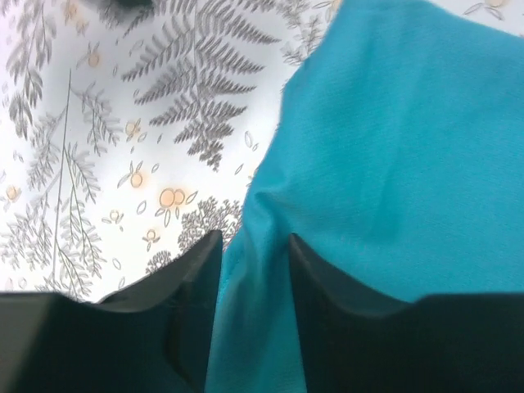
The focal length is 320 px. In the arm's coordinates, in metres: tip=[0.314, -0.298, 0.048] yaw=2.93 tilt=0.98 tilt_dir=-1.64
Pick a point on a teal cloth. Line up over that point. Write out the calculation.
Teal cloth: at (391, 167)
Spot straight below the gripper: (252, 238)
Gap right in the image ≈ 0.062 m
Gap up in the image ≈ 0.031 m
Image right, in the arm's axes = (cos(yaw), sin(yaw)) = (cos(2.93), sin(2.93)) = (-0.978, 0.210)
Image up, in the arm's axes = (-sin(yaw), cos(yaw)) = (-0.210, -0.978)
Move = gap right × image right + gap up × image up = 0.062 × (-0.978, 0.210) + 0.031 × (-0.210, -0.978) = (-0.067, -0.017) m
New position = tip + move = (0.314, -0.298) + (-0.067, -0.017) = (0.247, -0.315) m
Distance to move = √((-0.067)² + (-0.017)²) = 0.069 m
Lined up before the move (within 0.02 m)? 0.069 ≥ 0.02, so no
